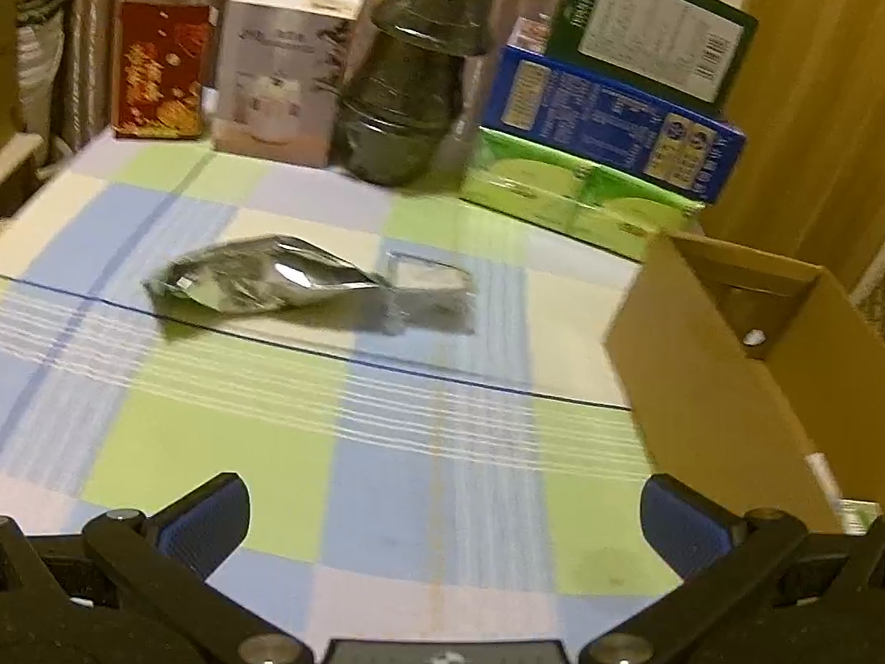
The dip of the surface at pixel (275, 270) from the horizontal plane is 63°.
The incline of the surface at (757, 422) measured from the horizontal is 87°.
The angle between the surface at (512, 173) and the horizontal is 88°.
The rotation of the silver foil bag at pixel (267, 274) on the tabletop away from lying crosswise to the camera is 18°.
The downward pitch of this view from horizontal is 40°.
